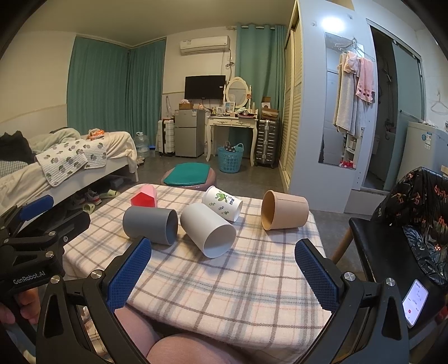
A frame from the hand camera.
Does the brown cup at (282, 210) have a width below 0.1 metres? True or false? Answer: true
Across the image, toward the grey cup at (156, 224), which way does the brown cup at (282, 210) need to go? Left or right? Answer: left
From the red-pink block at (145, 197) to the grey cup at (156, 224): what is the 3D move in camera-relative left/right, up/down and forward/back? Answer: right 0.067 metres, down 0.041 metres, back 0.095 metres
